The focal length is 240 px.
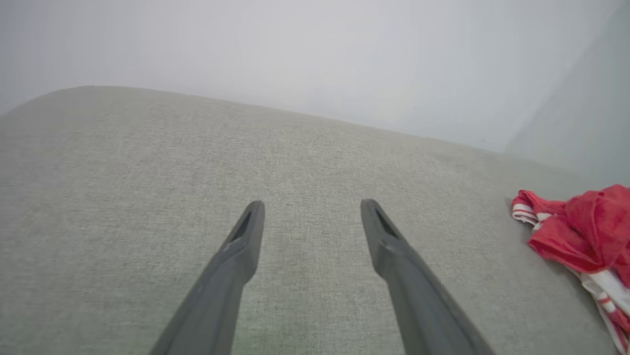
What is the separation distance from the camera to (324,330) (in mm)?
146

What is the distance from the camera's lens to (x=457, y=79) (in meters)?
0.56

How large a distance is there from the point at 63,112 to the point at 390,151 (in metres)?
0.41

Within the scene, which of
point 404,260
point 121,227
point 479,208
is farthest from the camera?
point 479,208

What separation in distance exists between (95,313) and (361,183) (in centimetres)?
22.7

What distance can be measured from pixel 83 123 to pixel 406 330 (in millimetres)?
357

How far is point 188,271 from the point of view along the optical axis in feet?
0.51

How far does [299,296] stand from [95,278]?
0.13 metres

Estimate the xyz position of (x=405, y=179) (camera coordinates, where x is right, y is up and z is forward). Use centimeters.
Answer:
(10.9, -1.3, 28.3)

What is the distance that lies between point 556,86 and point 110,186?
2.954 ft

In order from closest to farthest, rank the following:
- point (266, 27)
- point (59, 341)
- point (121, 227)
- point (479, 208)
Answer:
1. point (59, 341)
2. point (121, 227)
3. point (479, 208)
4. point (266, 27)

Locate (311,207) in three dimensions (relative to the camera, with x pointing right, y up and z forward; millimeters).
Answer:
(-1, -35, 217)

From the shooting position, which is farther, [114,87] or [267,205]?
[114,87]

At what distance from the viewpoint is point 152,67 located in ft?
1.49

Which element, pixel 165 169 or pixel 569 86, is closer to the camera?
pixel 165 169

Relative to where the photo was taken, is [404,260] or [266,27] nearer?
[404,260]

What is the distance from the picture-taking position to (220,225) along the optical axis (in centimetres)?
18.6

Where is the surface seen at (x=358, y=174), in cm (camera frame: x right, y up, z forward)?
(5.1, -0.6, 27.1)

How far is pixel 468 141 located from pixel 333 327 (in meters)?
0.70

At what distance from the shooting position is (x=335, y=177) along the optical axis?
10.17 inches

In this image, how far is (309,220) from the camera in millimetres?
206

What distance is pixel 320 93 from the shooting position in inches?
21.04

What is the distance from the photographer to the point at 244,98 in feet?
1.69
